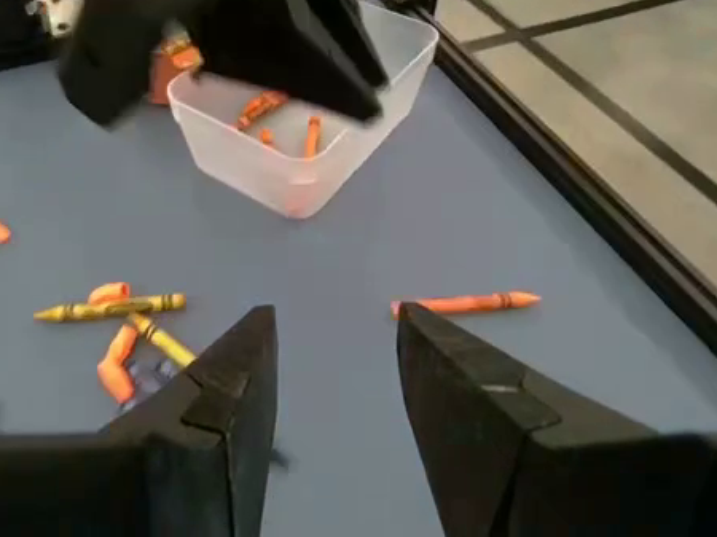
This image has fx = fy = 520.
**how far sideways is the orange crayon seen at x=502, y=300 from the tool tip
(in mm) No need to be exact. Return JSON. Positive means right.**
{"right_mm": 122}

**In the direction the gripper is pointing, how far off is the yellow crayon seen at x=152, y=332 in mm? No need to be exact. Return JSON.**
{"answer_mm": 175}

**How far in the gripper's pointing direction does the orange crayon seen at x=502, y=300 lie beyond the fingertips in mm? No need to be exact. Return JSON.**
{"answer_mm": 192}

